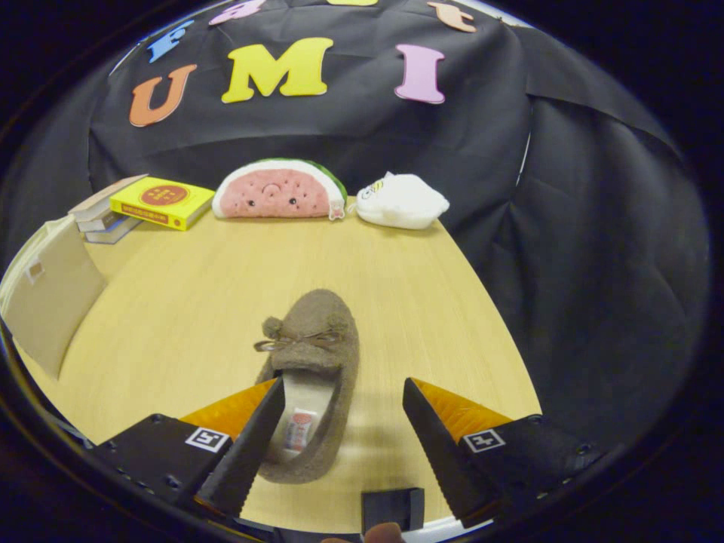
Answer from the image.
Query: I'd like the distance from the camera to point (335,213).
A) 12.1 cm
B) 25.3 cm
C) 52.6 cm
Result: C) 52.6 cm
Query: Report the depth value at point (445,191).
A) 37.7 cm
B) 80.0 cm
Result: B) 80.0 cm
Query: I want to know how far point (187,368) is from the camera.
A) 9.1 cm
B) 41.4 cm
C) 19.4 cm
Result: C) 19.4 cm
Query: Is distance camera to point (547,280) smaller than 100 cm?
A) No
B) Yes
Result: B) Yes
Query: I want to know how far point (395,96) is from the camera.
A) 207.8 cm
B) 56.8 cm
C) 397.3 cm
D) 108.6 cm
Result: B) 56.8 cm
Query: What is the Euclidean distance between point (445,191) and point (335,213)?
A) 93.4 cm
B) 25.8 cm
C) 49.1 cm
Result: C) 49.1 cm
